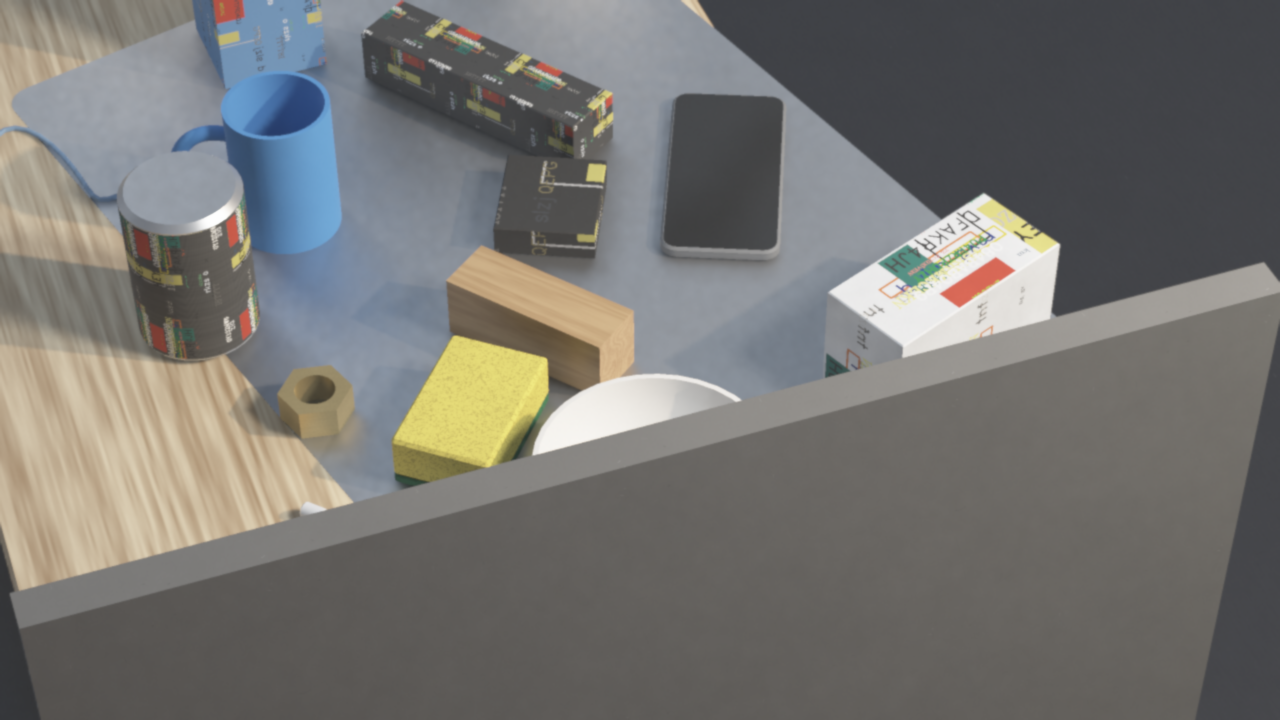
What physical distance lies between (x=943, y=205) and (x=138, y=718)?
67.16 inches

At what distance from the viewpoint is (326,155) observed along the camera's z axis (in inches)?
69.22

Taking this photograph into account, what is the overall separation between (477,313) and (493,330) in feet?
0.046

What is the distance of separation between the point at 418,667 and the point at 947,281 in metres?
0.534

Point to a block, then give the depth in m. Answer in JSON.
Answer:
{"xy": [540, 318], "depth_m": 1.685}

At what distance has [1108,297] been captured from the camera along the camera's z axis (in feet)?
8.858

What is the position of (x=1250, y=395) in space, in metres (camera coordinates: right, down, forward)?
(0.283, 0.016, 1.317)

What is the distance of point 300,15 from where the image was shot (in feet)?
6.203

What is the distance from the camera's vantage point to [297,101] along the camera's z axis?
5.851 feet

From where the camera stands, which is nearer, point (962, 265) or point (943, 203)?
point (962, 265)

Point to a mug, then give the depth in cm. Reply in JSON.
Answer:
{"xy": [280, 158], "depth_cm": 173.5}

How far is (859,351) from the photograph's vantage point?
1657 mm

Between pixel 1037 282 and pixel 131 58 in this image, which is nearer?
pixel 1037 282

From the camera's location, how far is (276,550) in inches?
45.85

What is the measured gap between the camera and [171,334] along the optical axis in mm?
1702

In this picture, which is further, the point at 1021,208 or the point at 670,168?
the point at 1021,208

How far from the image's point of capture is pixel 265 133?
180.0cm

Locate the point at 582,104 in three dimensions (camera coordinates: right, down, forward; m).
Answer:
(-0.037, -0.165, 1.834)

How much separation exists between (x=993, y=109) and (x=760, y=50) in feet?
0.836
